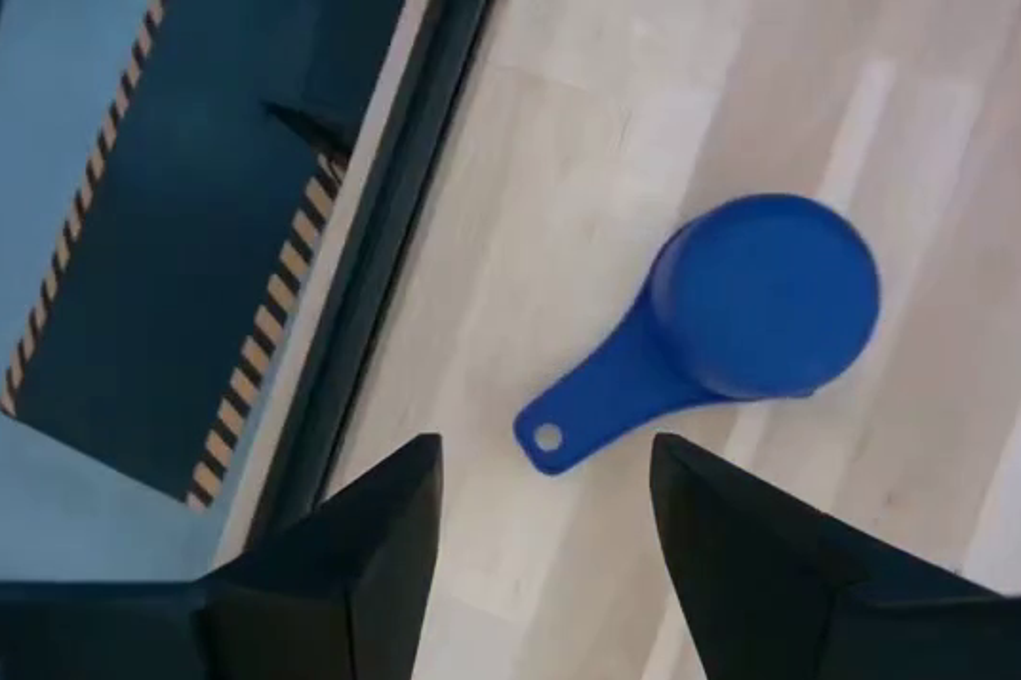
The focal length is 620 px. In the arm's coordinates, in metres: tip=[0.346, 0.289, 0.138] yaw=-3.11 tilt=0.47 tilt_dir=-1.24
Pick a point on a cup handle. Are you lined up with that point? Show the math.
Cup handle: pixel (587, 404)
Going straight down, the gripper lands at: (566, 430)
Offset right in the picture ~ 0.008 m
Offset up in the picture ~ 0.010 m
Picture right, in the arm's axes = (cos(yaw), sin(yaw)) = (cos(-3.11), sin(-3.11)) = (-1.000, -0.032)
Picture up, in the arm's axes = (-sin(yaw), cos(yaw)) = (0.032, -1.000)
Move = offset right * picture right + offset up * picture up = 0.008 * (-1.000, -0.032) + 0.010 * (0.032, -1.000) = (-0.008, -0.010) m
Target = tip + move = (0.346, 0.289) + (-0.008, -0.010) = (0.338, 0.279) m
Distance to move = sqrt((-0.008)**2 + (-0.010)**2) = 0.013 m
Lined up (within 0.02 m)? 0.013 < 0.02, so yes
